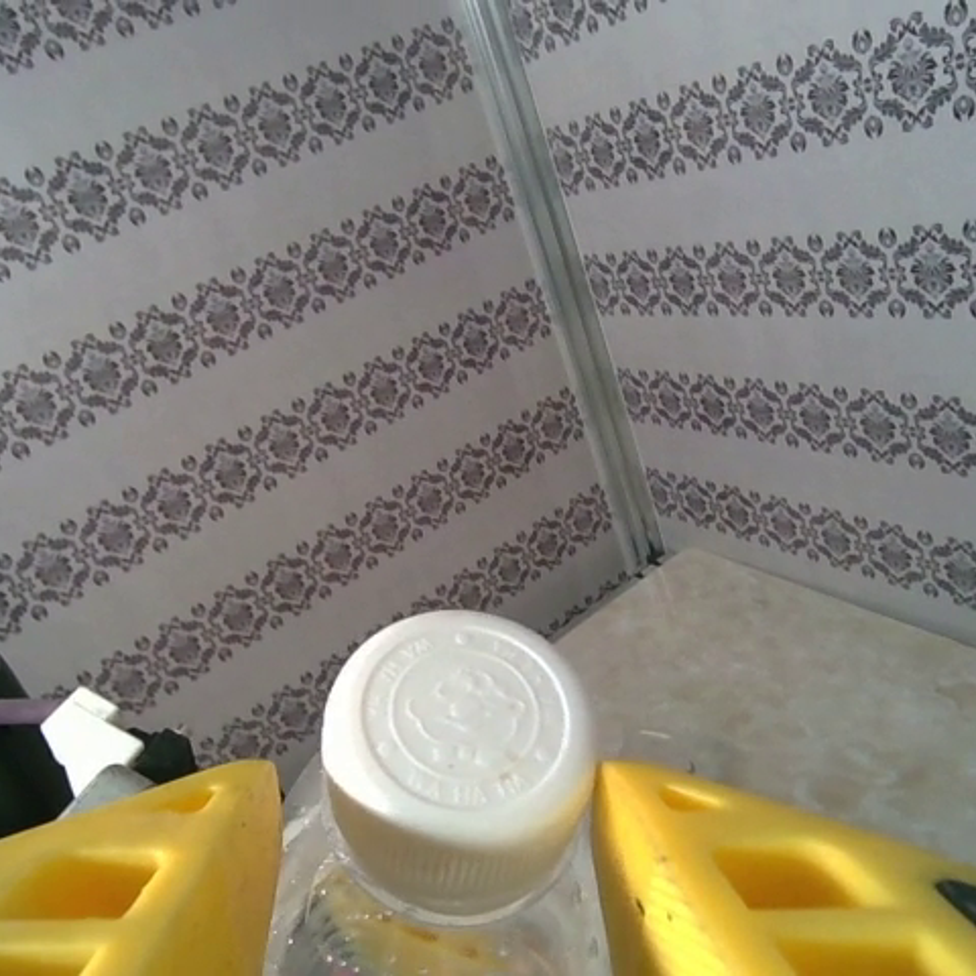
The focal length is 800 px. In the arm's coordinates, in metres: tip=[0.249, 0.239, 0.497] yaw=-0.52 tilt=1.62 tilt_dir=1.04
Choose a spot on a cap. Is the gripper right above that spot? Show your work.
Cap: pixel (456, 755)
Spot straight below the gripper: (436, 798)
Offset right in the image: about 0.005 m
Offset up in the image: about -0.001 m
Image right, in the arm's axes = (cos(yaw), sin(yaw)) = (cos(-0.52), sin(-0.52)) = (0.868, -0.497)
Image up, in the arm's axes = (-sin(yaw), cos(yaw)) = (0.497, 0.868)
Move = offset right * image right + offset up * image up = 0.005 * (0.868, -0.497) + (-0.001) * (0.497, 0.868) = (0.004, -0.003) m
Target = tip + move = (0.249, 0.239) + (0.004, -0.003) = (0.253, 0.236) m
Distance to move = sqrt(0.004^2 + (-0.003)^2) = 0.005 m
Lined up (within 0.02 m)? 0.005 < 0.02, so yes
